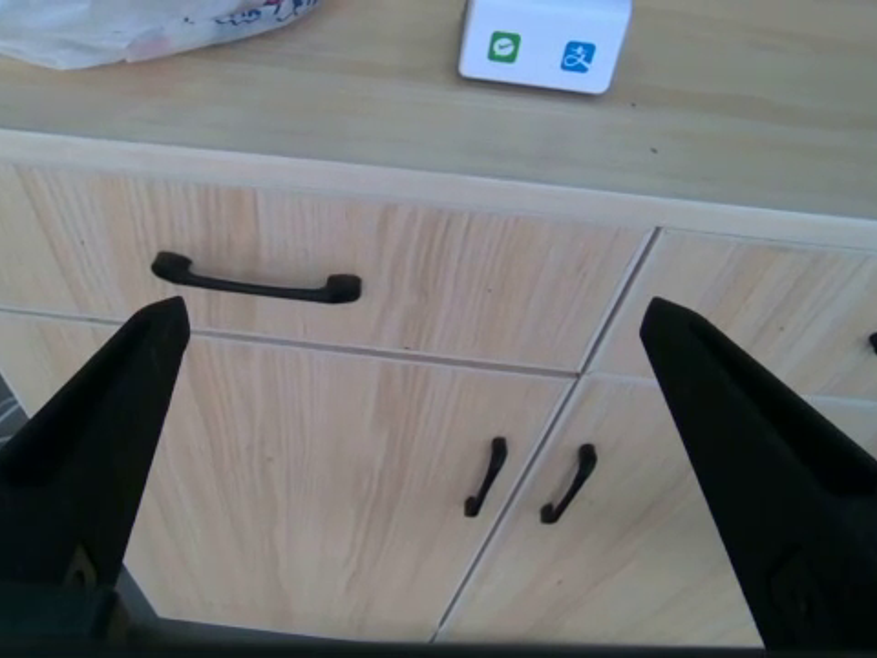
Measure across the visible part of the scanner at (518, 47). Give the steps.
Physical size ≈ 9.4 cm
Edge pixels: (461, 47), (622, 47)
Size in pixels = 622 − 461 = 161 px
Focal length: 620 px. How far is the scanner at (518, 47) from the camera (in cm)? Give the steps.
Depth = focal length × physical size ÷ size in pixels = 620 × 9.4 ÷ 161 = 36.2 cm
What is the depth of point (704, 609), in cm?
74.1
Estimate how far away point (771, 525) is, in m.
0.091
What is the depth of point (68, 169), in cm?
33.0
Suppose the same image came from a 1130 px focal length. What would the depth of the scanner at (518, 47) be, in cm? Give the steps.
Depth = focal length × physical size ÷ size in pixels = 1130 × 9.4 ÷ 161 = 66.0 cm
